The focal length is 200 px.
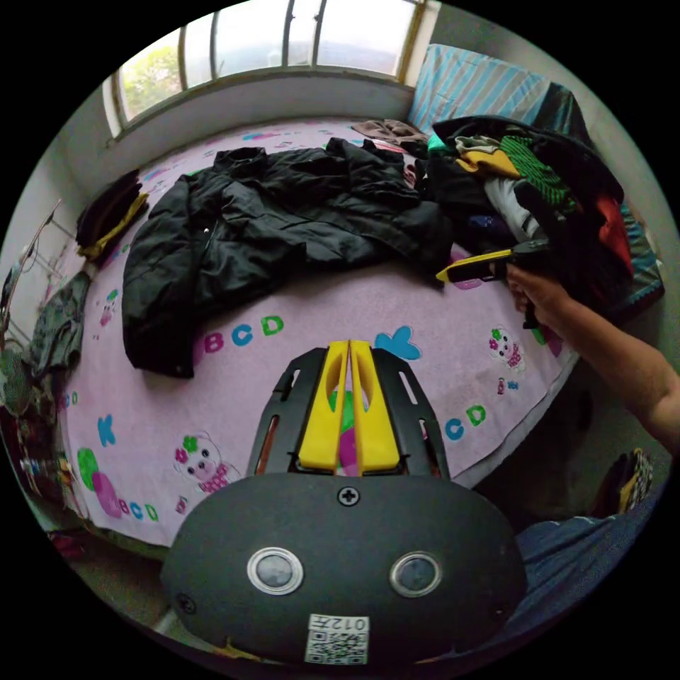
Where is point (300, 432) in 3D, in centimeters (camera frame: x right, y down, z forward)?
(-1.6, 3.3, 7.0)

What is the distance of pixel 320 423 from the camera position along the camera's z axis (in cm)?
7.5

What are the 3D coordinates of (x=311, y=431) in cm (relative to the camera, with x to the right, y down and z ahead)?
(-1.2, 3.3, 7.1)

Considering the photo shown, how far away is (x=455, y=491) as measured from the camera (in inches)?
1.76

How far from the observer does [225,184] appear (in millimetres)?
329

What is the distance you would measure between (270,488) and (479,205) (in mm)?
630

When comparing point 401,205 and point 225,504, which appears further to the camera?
point 401,205

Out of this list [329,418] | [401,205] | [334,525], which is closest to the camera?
[334,525]

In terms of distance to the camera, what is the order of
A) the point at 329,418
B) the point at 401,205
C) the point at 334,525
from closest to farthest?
the point at 334,525
the point at 329,418
the point at 401,205

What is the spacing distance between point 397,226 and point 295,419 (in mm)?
384

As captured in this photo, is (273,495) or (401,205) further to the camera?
(401,205)

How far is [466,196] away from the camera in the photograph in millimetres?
368

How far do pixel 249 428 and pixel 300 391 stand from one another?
7.70 inches

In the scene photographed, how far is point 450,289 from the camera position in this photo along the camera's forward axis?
35.2 cm

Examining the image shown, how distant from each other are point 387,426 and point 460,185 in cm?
61.9

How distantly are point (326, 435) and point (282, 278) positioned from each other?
304mm

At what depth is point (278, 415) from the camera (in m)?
0.076

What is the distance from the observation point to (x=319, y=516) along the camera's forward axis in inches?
1.63

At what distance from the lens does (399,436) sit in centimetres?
6.9

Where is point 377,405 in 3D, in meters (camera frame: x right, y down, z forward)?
(0.015, 0.025, 0.082)

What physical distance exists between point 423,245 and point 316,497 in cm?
40.8

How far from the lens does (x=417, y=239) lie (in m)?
0.334
